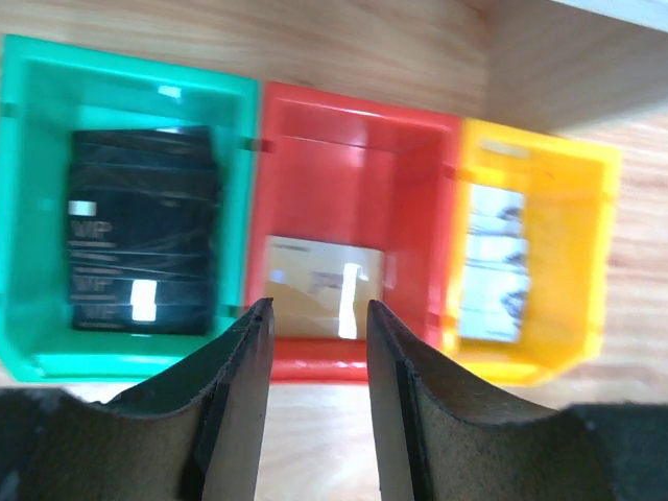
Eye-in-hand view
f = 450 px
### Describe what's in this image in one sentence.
A black two-finger gripper is over a row of green, red and yellow plastic bins holding flat cards, set on a wood-look surface.

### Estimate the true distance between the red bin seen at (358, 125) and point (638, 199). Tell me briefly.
My estimate is 296 millimeters.

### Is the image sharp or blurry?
Blurry, especially toward the right

